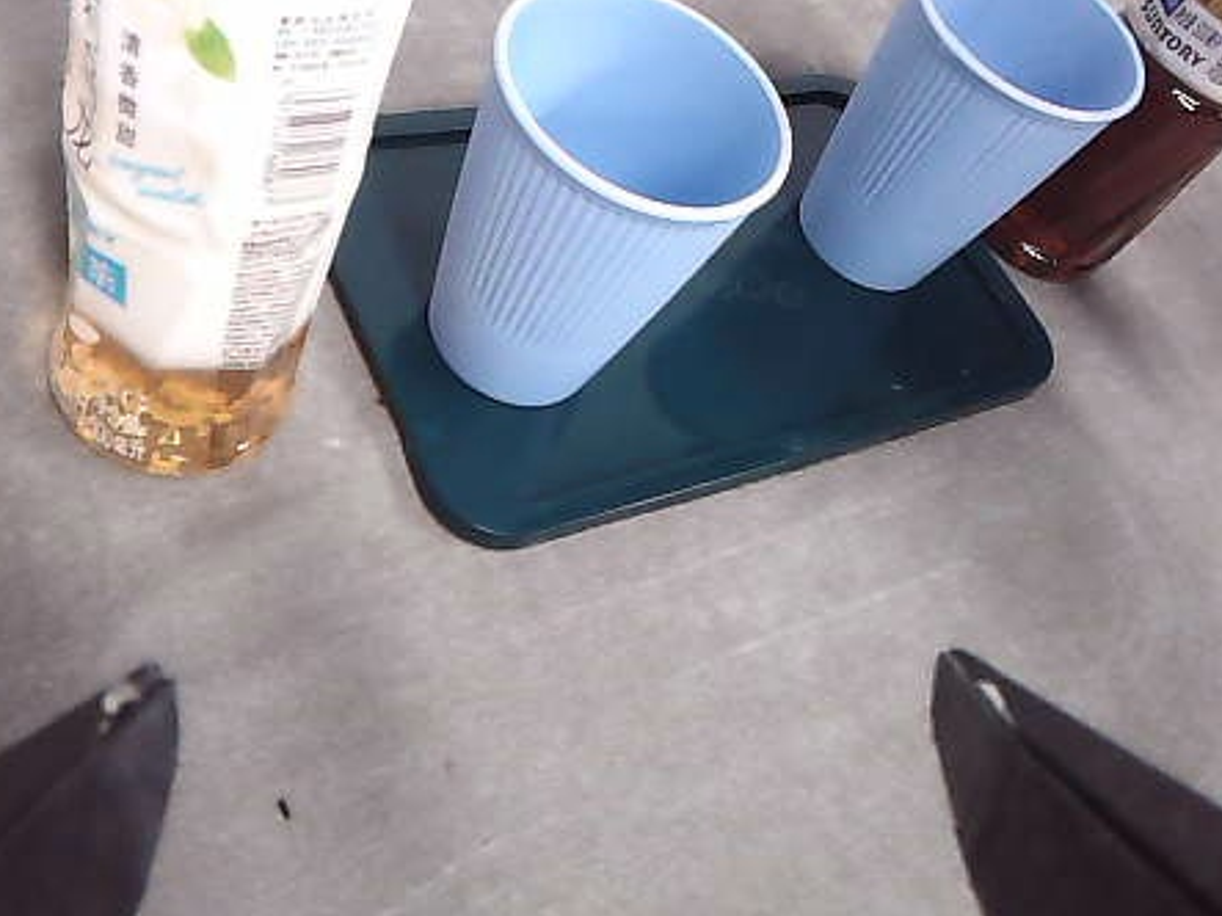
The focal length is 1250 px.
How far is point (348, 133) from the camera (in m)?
0.252
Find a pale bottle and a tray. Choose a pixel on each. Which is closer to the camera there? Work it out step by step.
Pale bottle: pixel (230, 92), depth ≈ 22.9 cm
Tray: pixel (759, 395), depth ≈ 42.8 cm
Depths: 22.9 < 42.8
Answer: pale bottle
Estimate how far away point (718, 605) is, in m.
0.380
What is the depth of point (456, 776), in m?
0.325
